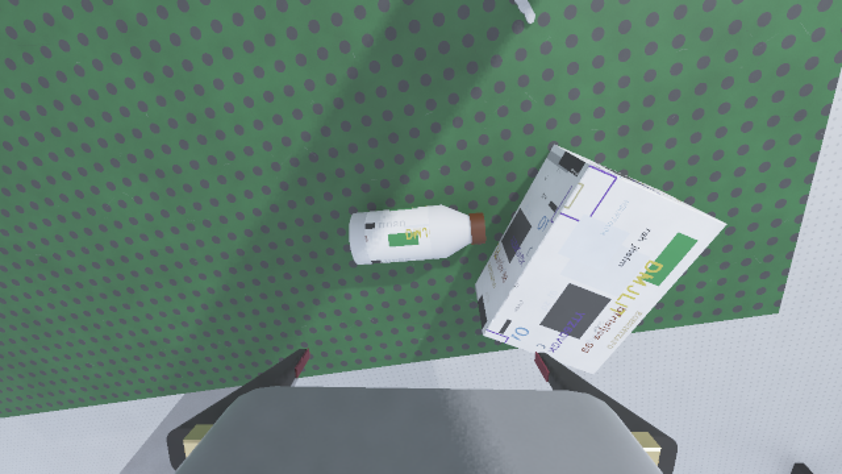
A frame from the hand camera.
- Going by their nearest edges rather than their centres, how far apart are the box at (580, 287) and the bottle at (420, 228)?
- 0.022 m.
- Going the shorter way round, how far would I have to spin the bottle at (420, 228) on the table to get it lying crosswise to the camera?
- 7°.
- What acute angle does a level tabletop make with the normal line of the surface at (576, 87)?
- 90°.
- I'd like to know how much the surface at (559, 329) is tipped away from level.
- 0°.
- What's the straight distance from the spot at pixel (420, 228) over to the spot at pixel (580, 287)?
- 0.143 m.
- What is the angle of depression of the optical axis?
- 64°.
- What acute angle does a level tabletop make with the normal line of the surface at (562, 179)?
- 0°.
